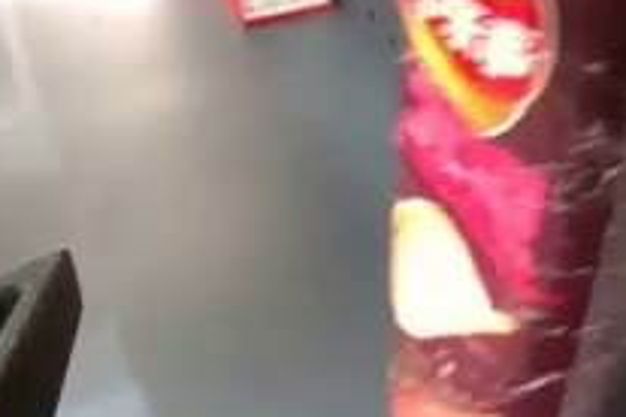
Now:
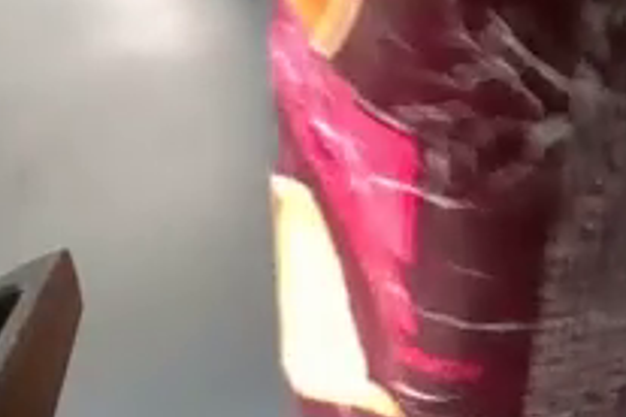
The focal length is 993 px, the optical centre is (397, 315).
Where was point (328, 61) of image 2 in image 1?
[486, 139]
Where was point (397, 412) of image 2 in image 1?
[512, 328]
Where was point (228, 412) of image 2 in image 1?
[313, 374]
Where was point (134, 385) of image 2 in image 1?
[239, 360]
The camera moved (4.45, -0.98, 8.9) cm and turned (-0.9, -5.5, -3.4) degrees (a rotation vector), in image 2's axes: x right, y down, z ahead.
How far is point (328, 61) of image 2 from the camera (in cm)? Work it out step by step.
In image 1: (486, 139)
Lens distortion: small
Without the rotation = (486, 139) rotated by (0.9, 5.5, 3.4) degrees = (595, 129)
Disparity in x = 595 - 328 = 267 px
Pixels from centre = 595 - 397 = 198 px
Depth = (focal length * move right - pixels from centre * move ahead) / disparity = (993 * 4.45 - 198 * 8.9) / 267 = (4418.85 - 1762.2) / 267 = 2656.65 / 267 = 10.0 cm
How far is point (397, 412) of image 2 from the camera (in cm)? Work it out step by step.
In image 1: (512, 328)
Lens distortion: small
Without the rotation = (512, 328) rotated by (0.9, 5.5, 3.4) degrees = (609, 322)
Disparity in x = 609 - 397 = 212 px
Pixels from centre = 609 - 397 = 212 px
Depth = (focal length * move right - pixels from centre * move ahead) / disparity = (993 * 4.45 - 212 * 8.9) / 212 = (4418.85 - 1886.8) / 212 = 2532.05 / 212 = 11.9 cm
